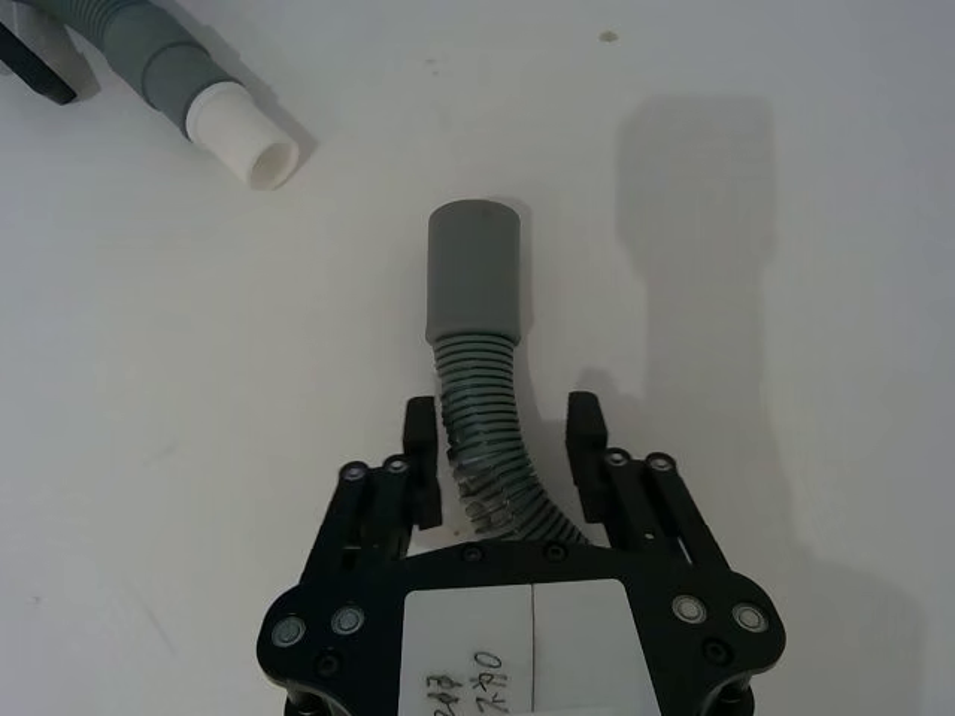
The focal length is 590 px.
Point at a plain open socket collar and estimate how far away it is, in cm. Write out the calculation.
Position in the image: (473, 275)
Opposite edges: (473, 200), (473, 333)
Size in pixels = 333 − 200 = 133 px
Actual size ≈ 4.2 cm
Distance = focal length × actual size / size in pixels = 590 × 4.2 / 133 = 18.6 cm
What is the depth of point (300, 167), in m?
0.213
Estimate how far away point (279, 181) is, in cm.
21.2
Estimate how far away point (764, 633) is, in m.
0.104
